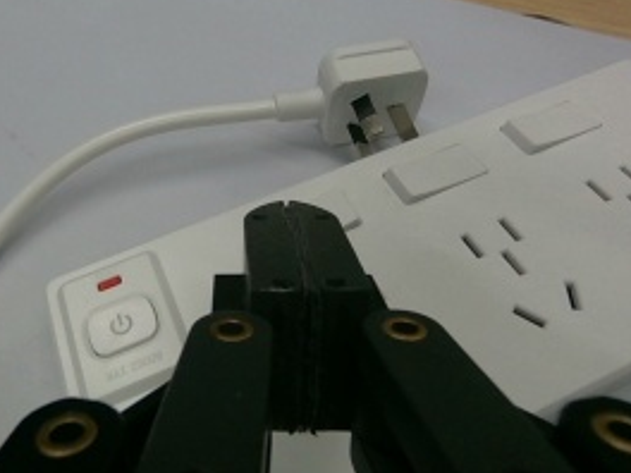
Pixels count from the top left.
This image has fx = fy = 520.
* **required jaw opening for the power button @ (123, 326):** 1.8 cm
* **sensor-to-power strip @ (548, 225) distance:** 14.5 cm
